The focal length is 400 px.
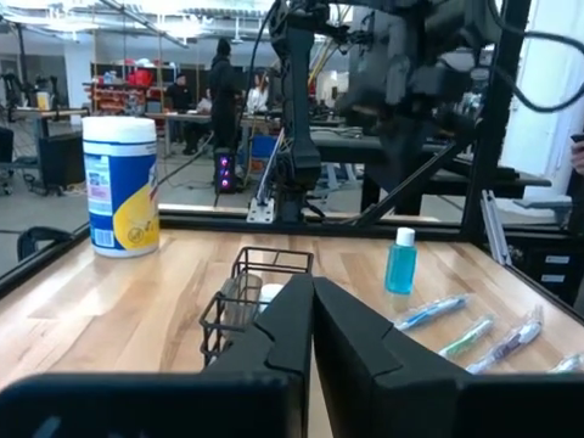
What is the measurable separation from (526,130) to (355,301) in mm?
4082

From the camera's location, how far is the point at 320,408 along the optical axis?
13.72 inches

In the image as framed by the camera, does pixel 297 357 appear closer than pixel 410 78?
Yes

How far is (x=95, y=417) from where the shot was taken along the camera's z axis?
0.114 ft

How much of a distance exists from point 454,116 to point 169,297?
43.8 centimetres

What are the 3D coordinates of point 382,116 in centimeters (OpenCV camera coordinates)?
(11.5, -13.1, 50.9)

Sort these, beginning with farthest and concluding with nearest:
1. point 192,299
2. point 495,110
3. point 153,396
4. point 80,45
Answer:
point 80,45, point 495,110, point 192,299, point 153,396

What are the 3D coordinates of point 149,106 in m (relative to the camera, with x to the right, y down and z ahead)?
(-1.638, -1.284, 4.442)

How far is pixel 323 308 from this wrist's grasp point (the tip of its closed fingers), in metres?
0.022

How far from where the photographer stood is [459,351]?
0.447m

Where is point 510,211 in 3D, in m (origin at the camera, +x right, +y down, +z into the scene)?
(0.498, -0.017, 0.919)

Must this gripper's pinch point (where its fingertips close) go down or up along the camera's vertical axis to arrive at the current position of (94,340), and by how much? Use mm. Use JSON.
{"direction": "down", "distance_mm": 112}

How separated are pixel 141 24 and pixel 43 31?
107.9 centimetres

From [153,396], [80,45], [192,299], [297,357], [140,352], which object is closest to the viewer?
[153,396]

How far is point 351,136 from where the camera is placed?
1.205 m

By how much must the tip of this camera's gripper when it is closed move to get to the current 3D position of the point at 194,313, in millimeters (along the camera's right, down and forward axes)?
(-127, 97, 374)

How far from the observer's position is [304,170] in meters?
0.725

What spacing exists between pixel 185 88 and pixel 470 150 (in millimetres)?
4225

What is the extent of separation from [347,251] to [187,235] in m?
0.296

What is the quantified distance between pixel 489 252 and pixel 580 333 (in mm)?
270

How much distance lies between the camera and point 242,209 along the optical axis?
856 millimetres

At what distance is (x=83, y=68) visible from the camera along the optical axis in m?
4.444

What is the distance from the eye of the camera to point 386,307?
1.738 feet

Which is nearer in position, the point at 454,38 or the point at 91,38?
the point at 454,38

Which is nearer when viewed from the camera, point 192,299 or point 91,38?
point 192,299

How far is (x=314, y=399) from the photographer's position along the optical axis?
35.8cm

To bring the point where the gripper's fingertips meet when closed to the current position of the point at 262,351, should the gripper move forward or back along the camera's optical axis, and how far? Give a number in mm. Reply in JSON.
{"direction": "back", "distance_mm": 45}
